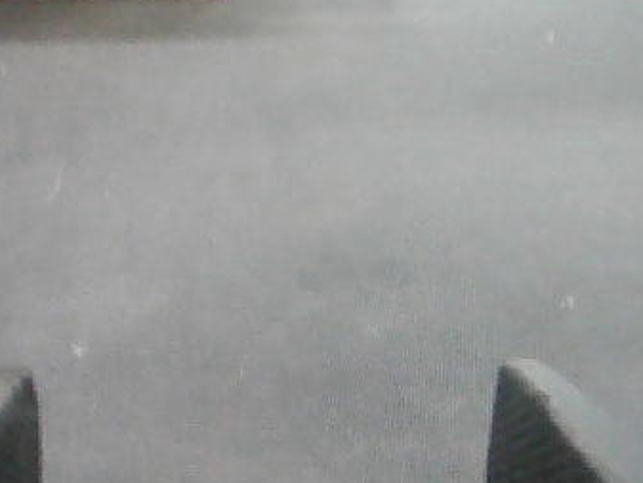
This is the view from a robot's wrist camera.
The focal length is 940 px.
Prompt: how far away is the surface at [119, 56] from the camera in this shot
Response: approx. 81.9 cm

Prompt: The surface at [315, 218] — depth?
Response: approx. 61.3 cm

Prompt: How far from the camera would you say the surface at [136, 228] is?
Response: approx. 59.1 cm

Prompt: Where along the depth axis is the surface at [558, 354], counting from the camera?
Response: approx. 51.1 cm

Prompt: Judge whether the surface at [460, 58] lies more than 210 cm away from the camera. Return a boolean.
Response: false

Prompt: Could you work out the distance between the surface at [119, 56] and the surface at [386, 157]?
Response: approx. 28.1 cm

